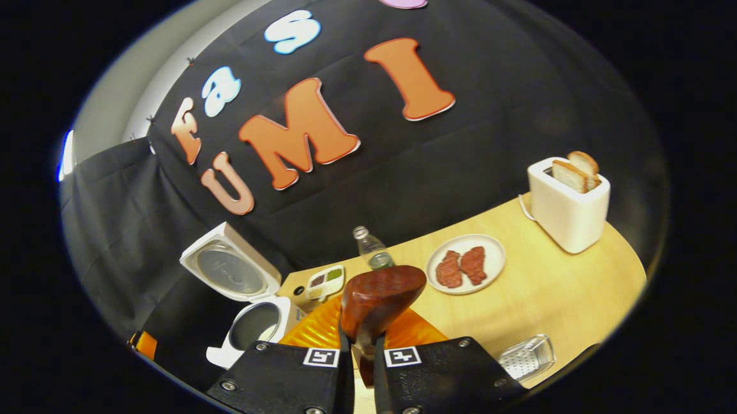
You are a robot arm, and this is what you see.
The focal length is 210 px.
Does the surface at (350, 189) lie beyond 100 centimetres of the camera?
No
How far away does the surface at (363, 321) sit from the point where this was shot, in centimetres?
7.5 centimetres
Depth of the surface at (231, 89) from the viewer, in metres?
0.507 metres
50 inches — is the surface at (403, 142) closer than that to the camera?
Yes
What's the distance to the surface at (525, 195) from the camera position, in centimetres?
54.3 centimetres
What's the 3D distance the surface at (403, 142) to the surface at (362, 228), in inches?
12.5 inches
